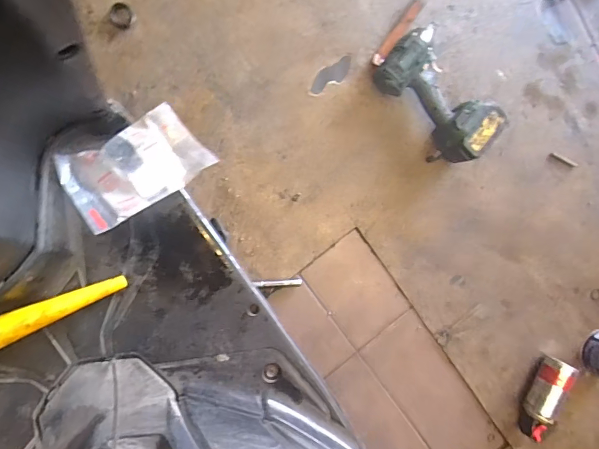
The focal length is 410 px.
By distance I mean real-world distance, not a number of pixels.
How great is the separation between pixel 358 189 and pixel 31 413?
60.3cm

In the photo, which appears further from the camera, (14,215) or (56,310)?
(56,310)

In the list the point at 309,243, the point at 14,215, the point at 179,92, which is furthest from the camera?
the point at 309,243

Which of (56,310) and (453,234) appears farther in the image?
(453,234)

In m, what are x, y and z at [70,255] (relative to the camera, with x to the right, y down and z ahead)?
(-0.241, 0.032, 0.432)

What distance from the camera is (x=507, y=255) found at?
908mm

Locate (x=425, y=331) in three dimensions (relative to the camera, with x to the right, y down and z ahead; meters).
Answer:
(0.262, 0.222, 0.854)

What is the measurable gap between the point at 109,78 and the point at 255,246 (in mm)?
375

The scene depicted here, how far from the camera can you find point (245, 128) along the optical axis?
74.5 centimetres

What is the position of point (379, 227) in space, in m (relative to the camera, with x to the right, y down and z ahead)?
(0.161, 0.007, 0.822)

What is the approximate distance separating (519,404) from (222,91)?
2.953 feet

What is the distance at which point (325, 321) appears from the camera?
797 mm

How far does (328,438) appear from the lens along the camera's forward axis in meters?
0.44

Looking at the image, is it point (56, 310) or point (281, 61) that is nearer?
point (56, 310)

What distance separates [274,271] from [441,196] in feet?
1.25

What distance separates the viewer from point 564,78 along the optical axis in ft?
3.10

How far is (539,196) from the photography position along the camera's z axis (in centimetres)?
92.6

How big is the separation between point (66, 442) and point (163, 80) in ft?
1.78

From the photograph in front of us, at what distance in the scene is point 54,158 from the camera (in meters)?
0.41

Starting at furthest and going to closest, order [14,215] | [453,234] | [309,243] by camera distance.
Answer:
1. [453,234]
2. [309,243]
3. [14,215]

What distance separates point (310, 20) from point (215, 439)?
69.6 centimetres

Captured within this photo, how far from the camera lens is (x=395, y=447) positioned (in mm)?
837

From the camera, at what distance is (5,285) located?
14.91 inches
